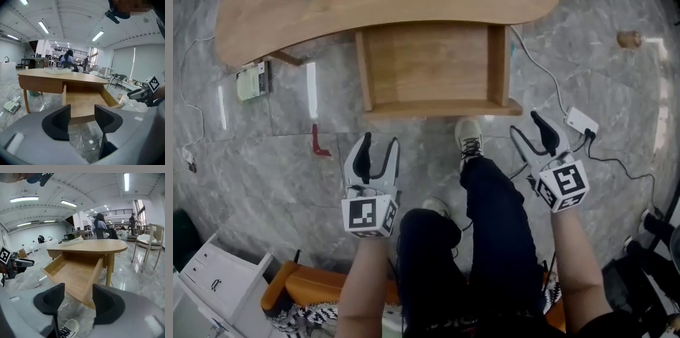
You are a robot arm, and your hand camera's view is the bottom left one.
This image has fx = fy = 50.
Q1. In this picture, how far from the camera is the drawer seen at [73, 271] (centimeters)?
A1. 33.7 cm

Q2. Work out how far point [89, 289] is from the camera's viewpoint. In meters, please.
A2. 0.173 m

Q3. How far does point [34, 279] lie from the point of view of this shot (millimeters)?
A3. 703 mm

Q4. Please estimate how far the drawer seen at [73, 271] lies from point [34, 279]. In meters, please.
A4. 0.943 m

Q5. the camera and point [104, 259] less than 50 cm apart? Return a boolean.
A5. true

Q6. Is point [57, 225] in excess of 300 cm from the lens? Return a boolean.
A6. true

